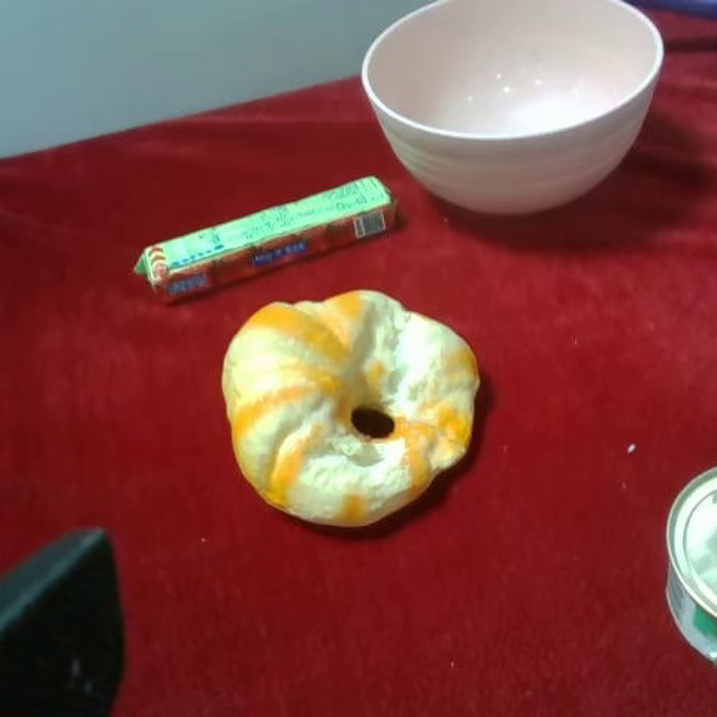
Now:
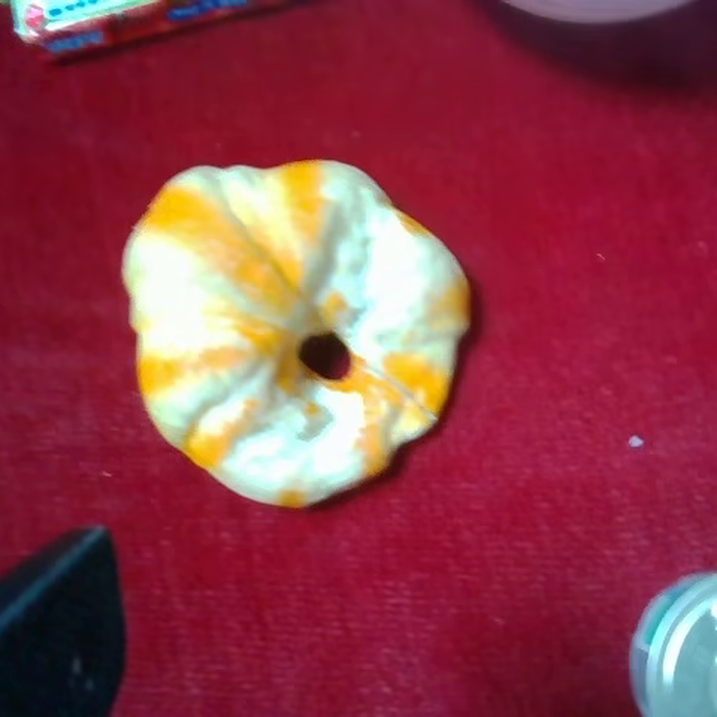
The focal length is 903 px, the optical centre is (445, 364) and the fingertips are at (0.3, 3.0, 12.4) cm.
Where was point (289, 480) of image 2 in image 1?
[350, 485]
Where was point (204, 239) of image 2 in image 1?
[280, 322]
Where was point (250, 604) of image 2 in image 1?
[325, 618]
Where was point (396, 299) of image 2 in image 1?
[421, 360]
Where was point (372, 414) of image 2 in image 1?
[413, 444]
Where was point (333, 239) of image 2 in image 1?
[372, 323]
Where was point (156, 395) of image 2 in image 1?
[246, 434]
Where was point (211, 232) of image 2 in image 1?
[284, 318]
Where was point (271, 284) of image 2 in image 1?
[328, 343]
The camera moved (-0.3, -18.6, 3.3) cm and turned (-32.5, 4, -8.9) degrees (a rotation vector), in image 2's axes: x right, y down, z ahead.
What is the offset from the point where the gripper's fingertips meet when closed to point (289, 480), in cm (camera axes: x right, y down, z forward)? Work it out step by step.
In image 1: (350, 485)
Lens distortion: small
Without the rotation = (350, 485) rotated by (32.5, -4, 8.9) degrees = (296, -79)
Disparity in y = -79 - 480 = -559 px
Pixels from centre = -79 - 364 = -443 px
Depth = (focal length · move down - pixels from centre · move ahead) / disparity = (903 · (-18.6) - (-443) · 3.3) / (-559) = (-16795.8 - (-1461.9)) / (-559) = -15333.9 / (-559) = 27.4 cm
Right of the camera = (x - centre x) · depth / focal length = (289 - 445) · 27.4 / 903 = -4.7 cm
Down from the camera = (y - centre y) · depth / focal length = (480 - 364) · 27.4 / 903 = 3.5 cm
From the fingertips = (right, down, depth) - fingertips = (-4.7, 3.5, 27.4) - (0.3, 3.0, 12.4) = (-5.0, 0.5, 15.0) cm
Between the fingers? no
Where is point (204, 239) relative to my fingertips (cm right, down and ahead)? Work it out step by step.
In image 1: (280, 322)
Lens distortion: small
Without the rotation = (280, 322) rotated by (32.5, -4, 8.9) degrees = (224, -318)
Disparity in y = -318 - 239 = -557 px
Pixels from centre = -318 - 364 = -682 px
Depth = (focal length · move down - pixels from centre · move ahead) / disparity = (903 · (-18.6) - (-682) · 3.3) / (-557) = (-16795.8 - (-2250.6)) / (-557) = -14545.2 / (-557) = 26.1 cm
Right of the camera = (x - centre x) · depth / focal length = (204 - 445) · 26.1 / 903 = -7.0 cm
Down from the camera = (y - centre y) · depth / focal length = (239 - 364) · 26.1 / 903 = -3.6 cm
From the fingertips = (right, down, depth) - fingertips = (-7.0, -3.6, 26.1) - (0.3, 3.0, 12.4) = (-7.3, -6.6, 13.7) cm
Between the fingers? no
